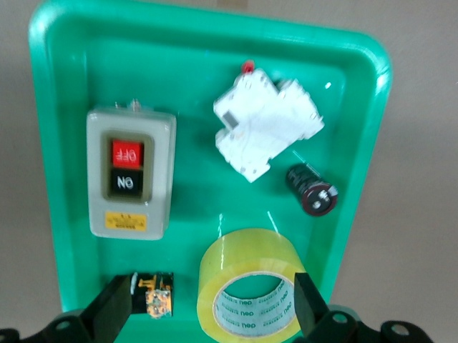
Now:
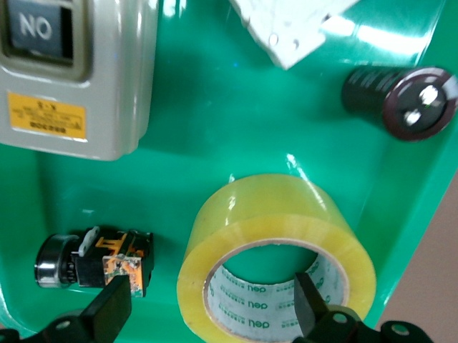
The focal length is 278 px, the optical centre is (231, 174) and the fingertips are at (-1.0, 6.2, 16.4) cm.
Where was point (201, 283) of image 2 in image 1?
[211, 303]
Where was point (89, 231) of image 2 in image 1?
[133, 276]
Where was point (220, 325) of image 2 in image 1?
[224, 328]
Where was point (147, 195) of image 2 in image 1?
[168, 248]
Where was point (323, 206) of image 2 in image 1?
[281, 249]
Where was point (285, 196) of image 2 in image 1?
[258, 246]
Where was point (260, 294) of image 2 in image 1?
[248, 306]
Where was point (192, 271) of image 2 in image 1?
[206, 297]
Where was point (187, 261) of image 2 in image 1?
[202, 291]
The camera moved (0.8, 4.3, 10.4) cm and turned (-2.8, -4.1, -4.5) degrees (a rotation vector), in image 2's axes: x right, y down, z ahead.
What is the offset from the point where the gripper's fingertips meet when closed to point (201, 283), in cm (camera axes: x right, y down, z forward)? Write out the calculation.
Same point in image 1: (211, 303)
Lens distortion: small
Without the rotation = (211, 303) rotated by (2.8, 4.1, 4.5) degrees = (222, 285)
Parallax in x = 222 − 201 = 21 px
Pixels from centre = 222 − 231 = -9 px
Depth = (focal length × move right − pixels from centre × move ahead) / parallax = (278 × 0.8 − (-9) × 10.4) / 21 = (222.4 − (-93.6)) / 21 = 316 / 21 = 15.0 cm
Right of the camera = (x − centre x) × depth / focal length = (201 − 231) × 15.0 / 278 = -1.6 cm
Down from the camera = (y − centre y) × depth / focal length = (283 − 174) × 15.0 / 278 = 5.9 cm
From the fingertips = (right, down, depth) − fingertips = (-1.6, 5.9, 15.0) − (-1.0, 6.2, 16.4) = (-0.6, -0.3, -1.4) cm
If I closed now, would that point be between the fingertips? yes
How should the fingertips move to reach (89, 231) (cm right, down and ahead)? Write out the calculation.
Same point in image 1: (133, 276)
Lens distortion: small
Without the rotation = (133, 276) rotated by (2.8, 4.1, 4.5) degrees = (149, 252)
Parallax in x = 149 − 89 = 60 px
Pixels from centre = 149 − 231 = -82 px
Depth = (focal length × move right − pixels from centre × move ahead) / parallax = (278 × 0.8 − (-82) × 10.4) / 60 = (222.4 − (-852.8)) / 60 = 1075.2 / 60 = 17.9 cm
Right of the camera = (x − centre x) × depth / focal length = (89 − 231) × 17.9 / 278 = -9.1 cm
Down from the camera = (y − centre y) × depth / focal length = (231 − 174) × 17.9 / 278 = 3.7 cm
From the fingertips = (right, down, depth) − fingertips = (-9.1, 3.7, 17.9) − (-1.0, 6.2, 16.4) = (-8.1, -2.5, 1.5) cm
If I closed now, would that point be between the fingertips? no
